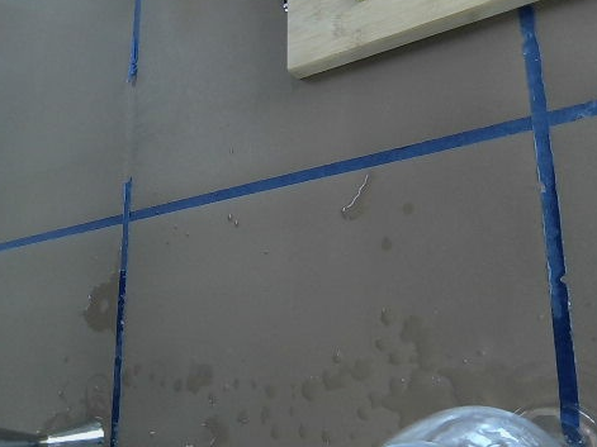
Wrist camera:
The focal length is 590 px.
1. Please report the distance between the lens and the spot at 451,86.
The spot at 451,86 sits about 16.4 inches away.
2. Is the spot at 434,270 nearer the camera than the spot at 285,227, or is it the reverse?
The spot at 434,270 is nearer the lens.
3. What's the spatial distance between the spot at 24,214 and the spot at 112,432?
About 11.9 inches.
